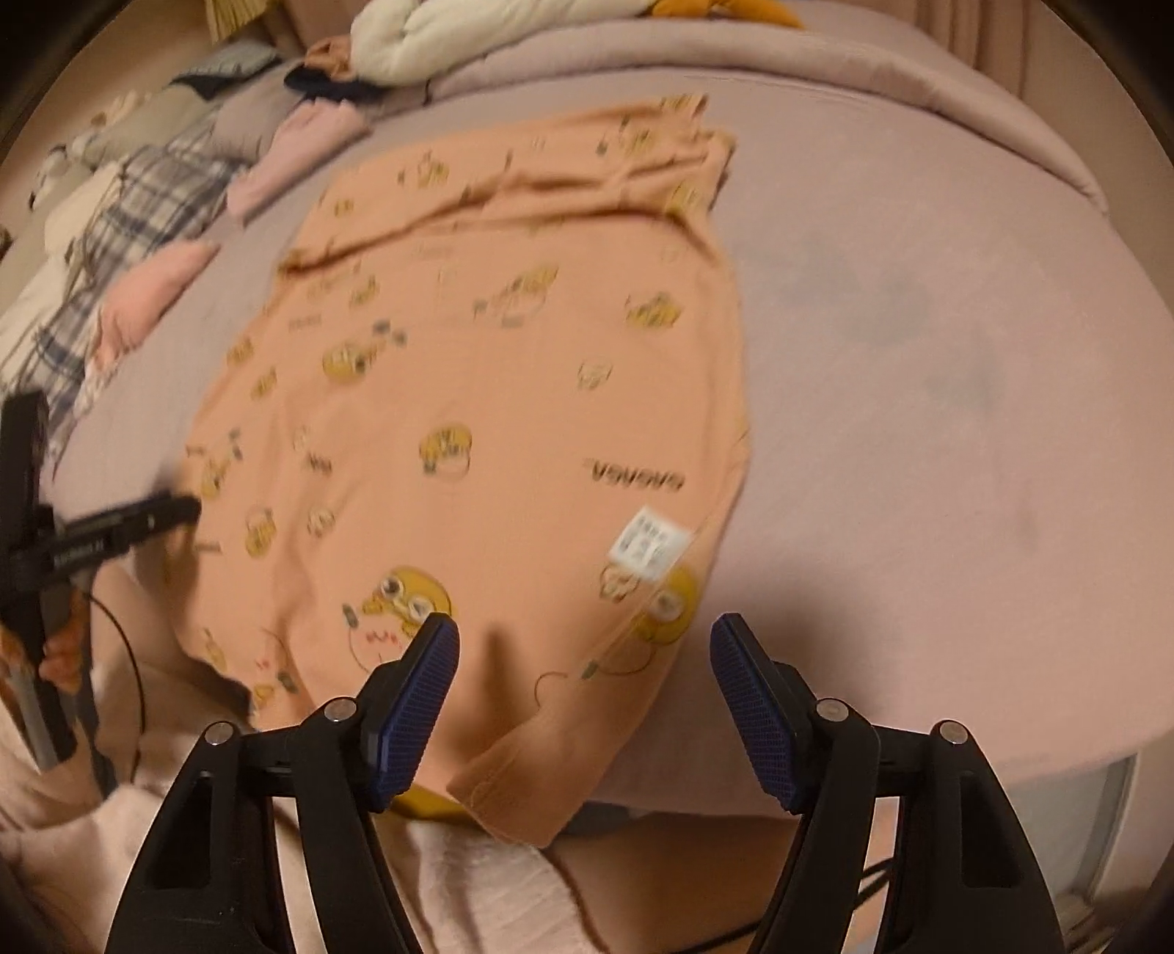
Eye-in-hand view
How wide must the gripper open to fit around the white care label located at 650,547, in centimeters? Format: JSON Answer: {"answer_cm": 1.9}
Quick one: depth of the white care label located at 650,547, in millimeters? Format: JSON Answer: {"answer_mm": 132}
